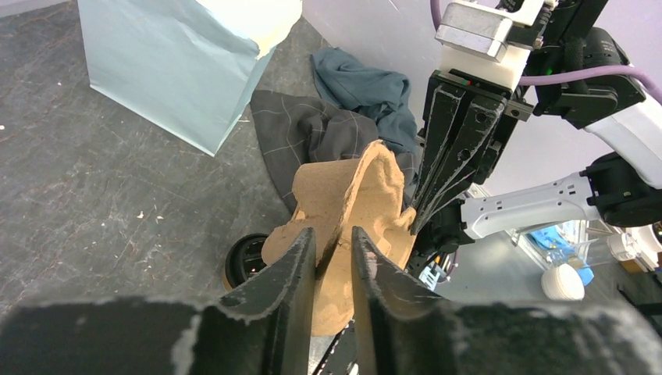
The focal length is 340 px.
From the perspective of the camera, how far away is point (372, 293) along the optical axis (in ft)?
0.248

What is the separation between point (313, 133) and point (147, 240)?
335 mm

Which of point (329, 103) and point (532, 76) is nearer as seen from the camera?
point (532, 76)

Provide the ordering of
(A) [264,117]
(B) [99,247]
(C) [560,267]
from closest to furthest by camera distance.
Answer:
(B) [99,247] → (A) [264,117] → (C) [560,267]

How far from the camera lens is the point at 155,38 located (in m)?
0.404

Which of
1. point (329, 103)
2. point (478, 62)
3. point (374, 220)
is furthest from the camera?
point (329, 103)

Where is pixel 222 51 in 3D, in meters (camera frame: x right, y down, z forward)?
(-0.132, -0.159, 0.390)

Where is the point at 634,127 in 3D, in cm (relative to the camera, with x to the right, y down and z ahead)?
(30.6, -6.3, 34.4)

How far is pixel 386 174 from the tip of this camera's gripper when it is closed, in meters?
0.056

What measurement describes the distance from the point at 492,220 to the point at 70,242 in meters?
0.619

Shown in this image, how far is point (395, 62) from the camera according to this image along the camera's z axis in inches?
32.74

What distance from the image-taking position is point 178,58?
418 mm

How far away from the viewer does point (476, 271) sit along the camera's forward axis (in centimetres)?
79.1

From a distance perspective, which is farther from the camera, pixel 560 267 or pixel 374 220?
pixel 560 267

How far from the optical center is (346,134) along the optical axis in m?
0.631

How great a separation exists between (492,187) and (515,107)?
731 millimetres

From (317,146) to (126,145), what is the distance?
0.310m

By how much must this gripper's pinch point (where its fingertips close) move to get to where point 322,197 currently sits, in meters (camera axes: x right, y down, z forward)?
(-0.005, -0.014, 0.027)

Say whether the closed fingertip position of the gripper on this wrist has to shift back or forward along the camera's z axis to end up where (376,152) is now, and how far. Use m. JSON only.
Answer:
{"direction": "forward", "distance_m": 0.022}

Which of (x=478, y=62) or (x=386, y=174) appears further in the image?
(x=478, y=62)

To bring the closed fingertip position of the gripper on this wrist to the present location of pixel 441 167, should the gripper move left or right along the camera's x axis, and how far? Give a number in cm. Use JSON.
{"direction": "right", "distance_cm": 8.8}

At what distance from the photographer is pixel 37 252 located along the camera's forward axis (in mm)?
411

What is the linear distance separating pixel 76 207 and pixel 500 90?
1.708ft

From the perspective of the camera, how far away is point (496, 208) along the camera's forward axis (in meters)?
0.562

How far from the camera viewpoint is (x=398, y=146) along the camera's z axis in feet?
2.436

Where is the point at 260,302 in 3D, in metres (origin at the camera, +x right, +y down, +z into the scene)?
(-0.016, 0.024, 0.070)

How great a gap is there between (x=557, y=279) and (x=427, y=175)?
78.3 centimetres
